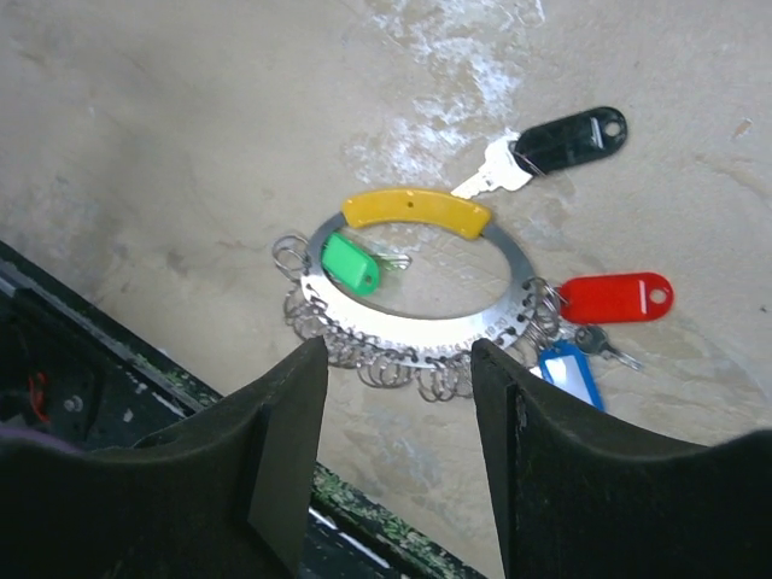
Q: In the picture, is moving to the red key at (625, 296) from the centre a move towards or away from the right edge?
Options: towards | away from
A: towards
Q: If a text caption were centered exactly between the green key at (346, 262) and the silver key at (591, 338), on which side of the caption would the silver key at (591, 338) be: left or right?
Options: right | left
A: right
Q: To grab the green key at (346, 262) from the side while staying clear of the silver key at (591, 338), approach from its left or right side, camera's view?
Options: left | right
A: left
